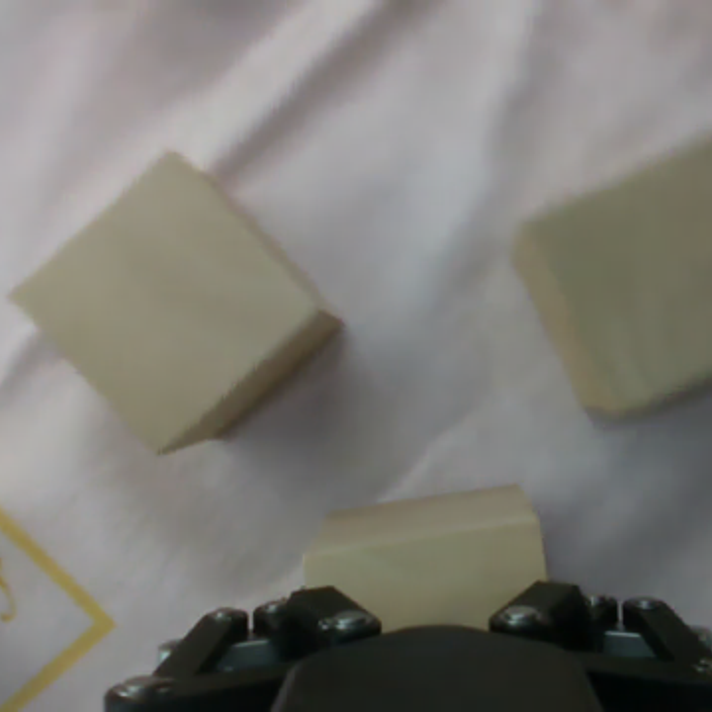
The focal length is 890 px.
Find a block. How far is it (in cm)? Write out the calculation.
Position in the image: (175, 305)
Edges: (93, 386), (260, 234)
Size in pixels = sqrt((260 - 93)^2 + (386 - 234)^2) = 226 px
Actual size ≈ 6.0 cm
Distance from the camera = focal length * actual size / size in pixels = 890 * 6.0 / 226 = 23.6 cm
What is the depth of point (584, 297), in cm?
24.0
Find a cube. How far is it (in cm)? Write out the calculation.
Position in the image: (653, 267)
Edges: (613, 186), (708, 382)
Size in pixels = sqrt((708 - 613)^2 + (382 - 186)^2) = 218 px
Actual size ≈ 5.8 cm
Distance from the camera = focal length * actual size / size in pixels = 890 * 5.8 / 218 = 23.7 cm
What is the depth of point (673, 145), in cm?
29.9
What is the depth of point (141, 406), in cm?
23.8
